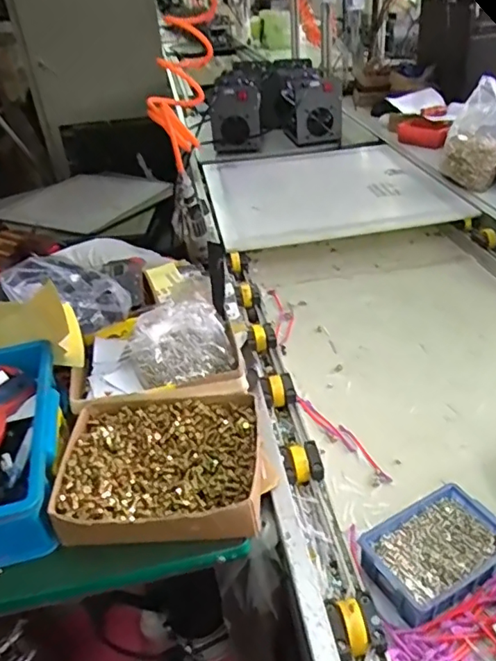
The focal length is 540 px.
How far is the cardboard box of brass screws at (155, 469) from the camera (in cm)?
60.6
